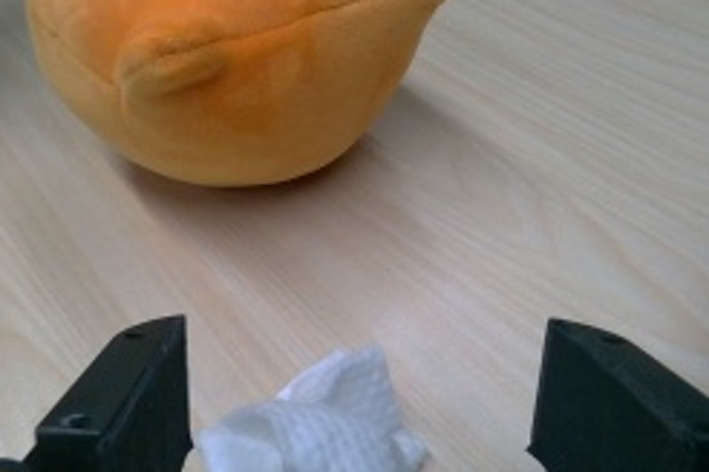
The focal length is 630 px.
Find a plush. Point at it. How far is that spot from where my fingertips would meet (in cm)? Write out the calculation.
Where the fingertips would meet: pixel (351, 350), depth ≈ 11.2 cm
Plush: pixel (229, 67), depth ≈ 17.5 cm
Ahead = object depth - fingertip depth = 17.5 - 11.2 = 6.3 cm
Right of the fingertips ≈ -2.9 cm
Down from the fingertips ≈ -7.6 cm
Straight-line distance = √(ahead² + right² + down²) = √(6.3² + (-2.9)² + (-7.6)²) = 10.3 cm
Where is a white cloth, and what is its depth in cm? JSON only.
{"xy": [312, 456], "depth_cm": 13.5}
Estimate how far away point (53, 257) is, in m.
0.226
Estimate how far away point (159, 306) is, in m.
0.208
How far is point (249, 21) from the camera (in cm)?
17.1
